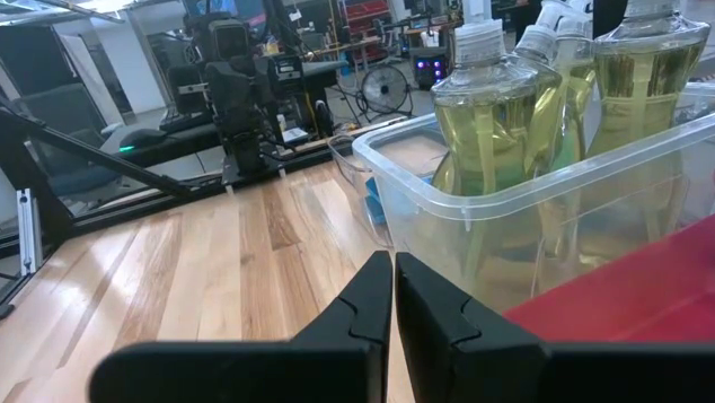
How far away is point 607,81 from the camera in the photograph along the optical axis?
0.28 meters

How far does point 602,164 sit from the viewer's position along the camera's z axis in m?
0.23

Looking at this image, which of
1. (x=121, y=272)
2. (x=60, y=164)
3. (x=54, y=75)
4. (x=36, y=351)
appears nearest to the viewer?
(x=36, y=351)

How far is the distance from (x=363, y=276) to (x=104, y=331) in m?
0.45

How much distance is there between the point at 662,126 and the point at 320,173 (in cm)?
51.0

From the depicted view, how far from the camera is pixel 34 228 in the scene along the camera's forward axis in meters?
0.60

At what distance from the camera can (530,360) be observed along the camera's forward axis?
3.8 cm

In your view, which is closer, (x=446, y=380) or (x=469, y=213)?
(x=446, y=380)

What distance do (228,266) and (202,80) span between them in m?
0.37

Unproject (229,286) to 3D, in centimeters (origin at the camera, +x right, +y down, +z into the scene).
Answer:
(-15.4, 10.2, 43.9)

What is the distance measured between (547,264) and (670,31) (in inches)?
7.34

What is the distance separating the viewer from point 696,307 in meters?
0.29

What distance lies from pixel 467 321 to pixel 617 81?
30.1cm

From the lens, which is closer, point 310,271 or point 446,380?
point 446,380

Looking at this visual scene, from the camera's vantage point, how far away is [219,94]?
0.65 metres

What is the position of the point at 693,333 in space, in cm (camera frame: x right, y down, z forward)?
(25.1, 9.9, 27.2)

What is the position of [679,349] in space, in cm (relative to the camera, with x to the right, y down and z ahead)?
(3.1, 1.4, 3.5)

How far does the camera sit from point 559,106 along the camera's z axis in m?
0.25

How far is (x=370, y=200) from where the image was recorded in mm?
444

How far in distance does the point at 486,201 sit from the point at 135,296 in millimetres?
444

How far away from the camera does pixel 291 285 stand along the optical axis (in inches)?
16.53

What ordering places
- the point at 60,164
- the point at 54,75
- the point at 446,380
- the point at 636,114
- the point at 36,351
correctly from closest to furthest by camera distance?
the point at 446,380 → the point at 636,114 → the point at 36,351 → the point at 60,164 → the point at 54,75

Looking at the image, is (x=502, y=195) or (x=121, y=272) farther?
(x=121, y=272)
